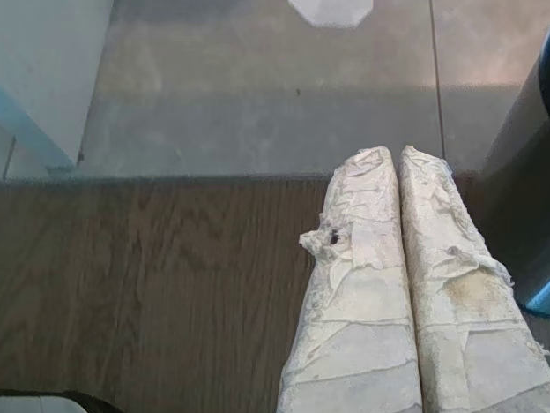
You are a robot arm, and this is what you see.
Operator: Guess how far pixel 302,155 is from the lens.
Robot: I'd estimate 0.816 metres.
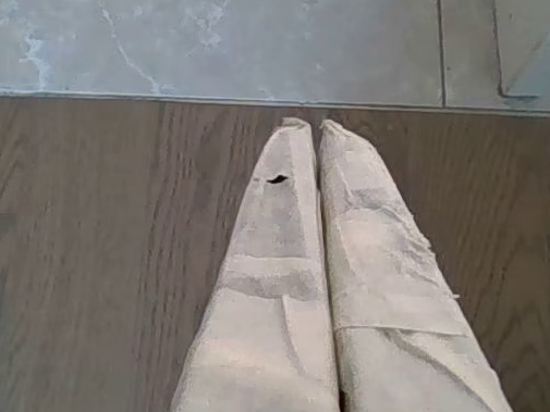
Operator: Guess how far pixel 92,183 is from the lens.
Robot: I'd estimate 0.734 metres.
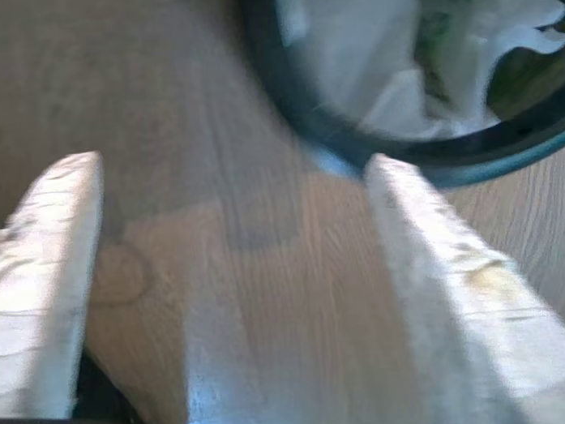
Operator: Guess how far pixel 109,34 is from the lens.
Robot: I'd estimate 0.507 metres.
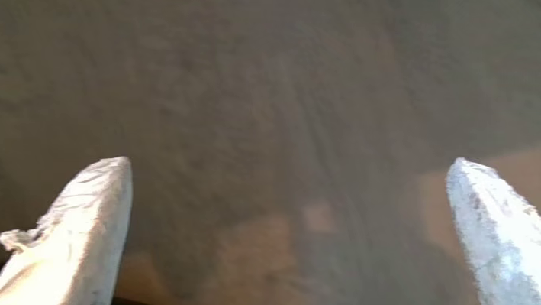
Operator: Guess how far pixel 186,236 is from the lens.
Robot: I'd estimate 0.642 metres.
